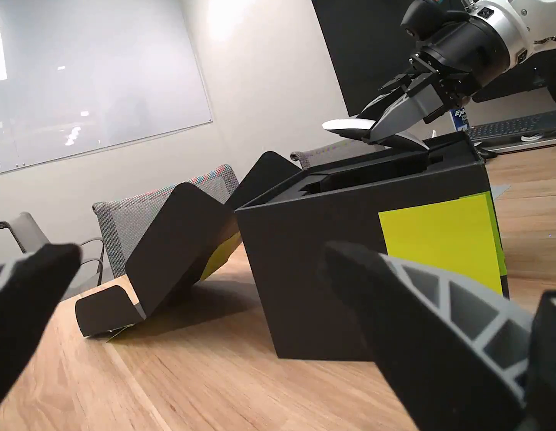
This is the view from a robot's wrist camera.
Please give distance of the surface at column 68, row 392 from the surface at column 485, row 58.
0.57 meters.

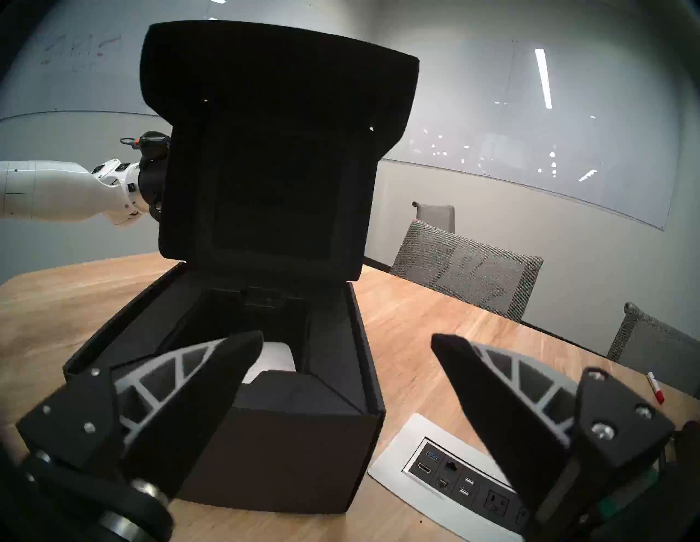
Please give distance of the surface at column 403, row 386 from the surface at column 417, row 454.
0.12 meters.

